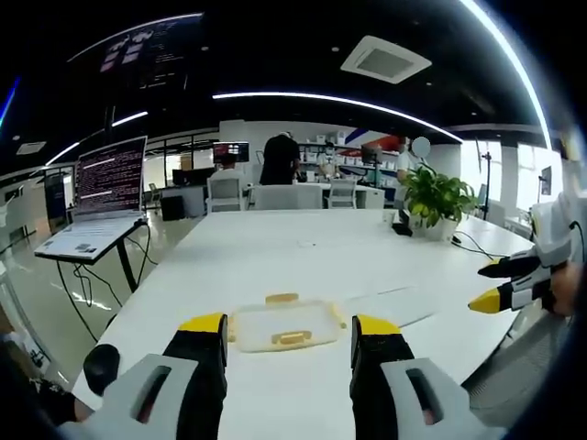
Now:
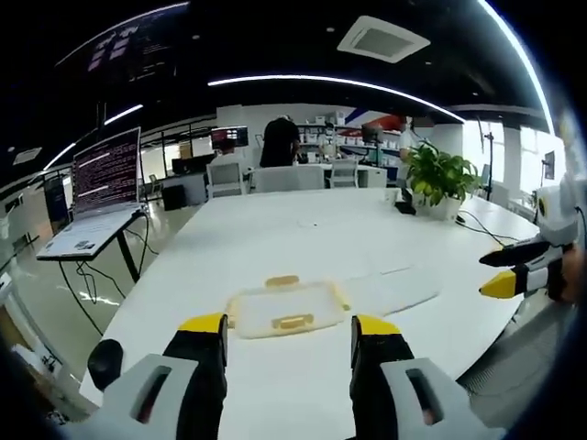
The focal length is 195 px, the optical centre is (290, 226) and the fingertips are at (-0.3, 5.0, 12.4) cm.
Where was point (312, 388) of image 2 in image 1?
[310, 400]
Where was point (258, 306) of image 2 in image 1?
[258, 322]
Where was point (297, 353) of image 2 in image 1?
[296, 367]
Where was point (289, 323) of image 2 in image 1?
[288, 338]
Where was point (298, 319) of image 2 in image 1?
[297, 335]
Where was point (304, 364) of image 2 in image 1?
[303, 378]
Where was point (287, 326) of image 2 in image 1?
[286, 342]
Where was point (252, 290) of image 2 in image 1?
[252, 306]
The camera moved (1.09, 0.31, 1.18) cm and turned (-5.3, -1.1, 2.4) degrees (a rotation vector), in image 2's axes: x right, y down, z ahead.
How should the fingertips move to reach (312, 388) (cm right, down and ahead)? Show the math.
In image 1: (310, 400)
Lens distortion: too large to triangulate
Estimated depth ≈ 17.2 cm
Right of the camera ≈ 2.6 cm
Down from the camera ≈ 19.3 cm
Offset = (right, down, depth) - fingertips = (2.6, 19.3, 17.2) - (-0.3, 5.0, 12.4) = (2.9, 14.3, 4.8) cm
If I closed now, would that point be between the fingertips? no
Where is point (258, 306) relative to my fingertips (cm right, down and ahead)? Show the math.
In image 1: (258, 322)
Lens distortion: small
Corrected for the turn = (258, 322) rotated by (5.3, 1.1, -2.4) degrees = (267, 301)
Disparity in x = 267 - 258 = 9 px, too small to triangulate
Estimated depth ≈ 31.4 cm
Right of the camera ≈ -5.6 cm
Down from the camera ≈ 13.8 cm
Offset = (right, down, depth) - fingertips = (-5.6, 13.8, 31.4) - (-0.3, 5.0, 12.4) = (-5.3, 8.8, 19.0) cm
If I closed now, would that point be between the fingertips? no
